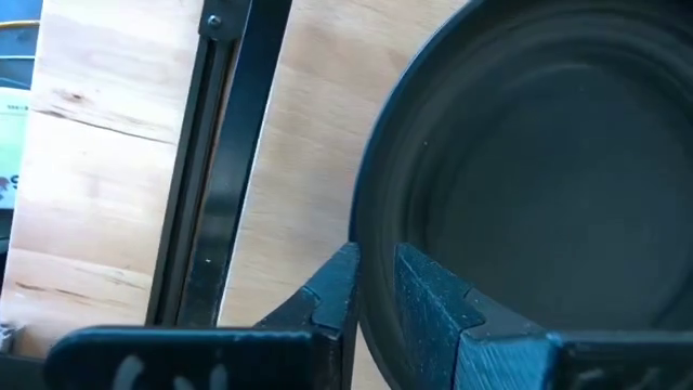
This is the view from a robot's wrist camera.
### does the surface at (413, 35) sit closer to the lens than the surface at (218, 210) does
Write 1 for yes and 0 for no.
0

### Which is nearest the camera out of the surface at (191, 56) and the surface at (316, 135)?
the surface at (316, 135)

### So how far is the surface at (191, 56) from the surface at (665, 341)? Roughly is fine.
30 cm

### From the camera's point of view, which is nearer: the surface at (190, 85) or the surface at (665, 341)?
the surface at (665, 341)

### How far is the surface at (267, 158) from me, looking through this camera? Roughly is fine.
14 cm

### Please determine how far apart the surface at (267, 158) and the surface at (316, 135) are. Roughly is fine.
2 cm

